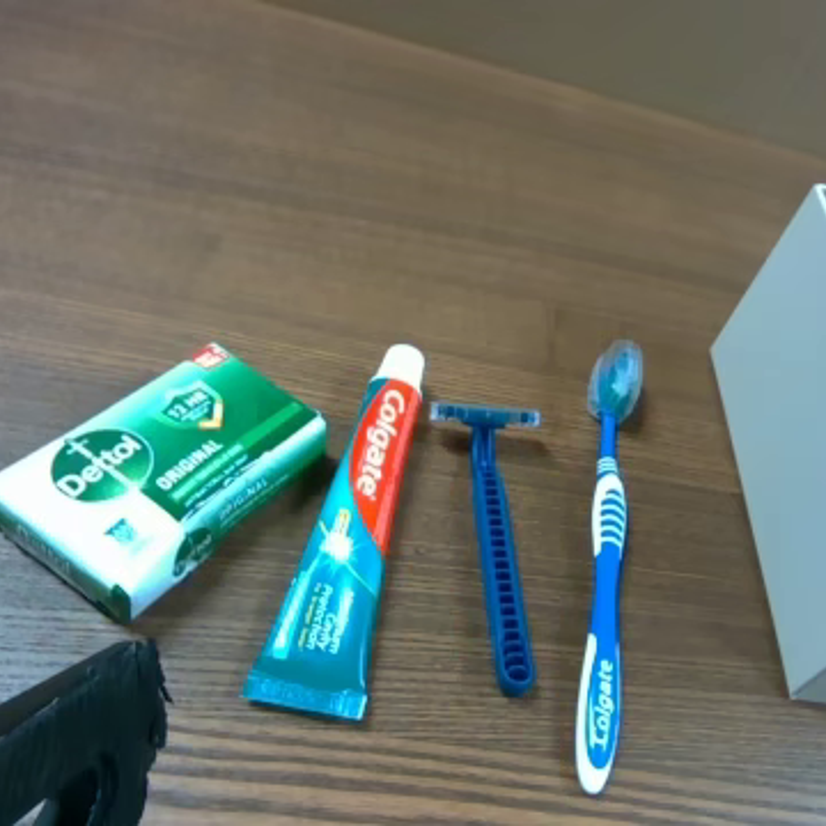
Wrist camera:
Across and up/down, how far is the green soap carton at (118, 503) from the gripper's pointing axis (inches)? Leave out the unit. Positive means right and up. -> -4.6, -1.8
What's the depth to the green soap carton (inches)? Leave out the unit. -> 8.4
